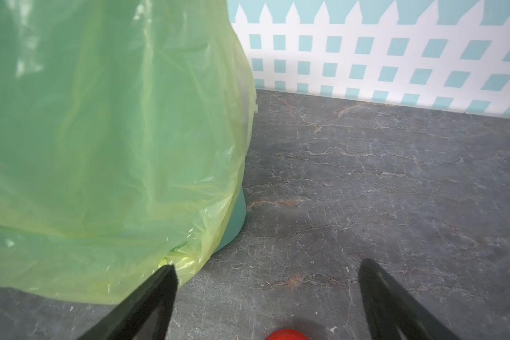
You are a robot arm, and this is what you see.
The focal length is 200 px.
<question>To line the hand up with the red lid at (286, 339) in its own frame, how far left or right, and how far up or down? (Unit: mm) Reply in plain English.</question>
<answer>The in-plane displacement from the gripper axis to the red lid at (286, 339) amounts to 20 mm to the right and 121 mm down.</answer>
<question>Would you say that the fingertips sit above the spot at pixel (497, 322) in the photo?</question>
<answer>Yes.</answer>
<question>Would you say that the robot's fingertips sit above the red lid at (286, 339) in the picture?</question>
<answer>Yes.</answer>
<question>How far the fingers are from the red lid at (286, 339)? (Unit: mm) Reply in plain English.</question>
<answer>Measured at the fingertips, my distance to the red lid at (286, 339) is 127 mm.</answer>
